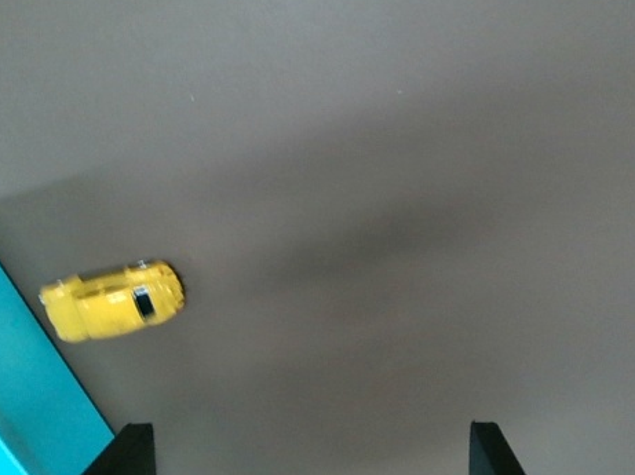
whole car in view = 1.
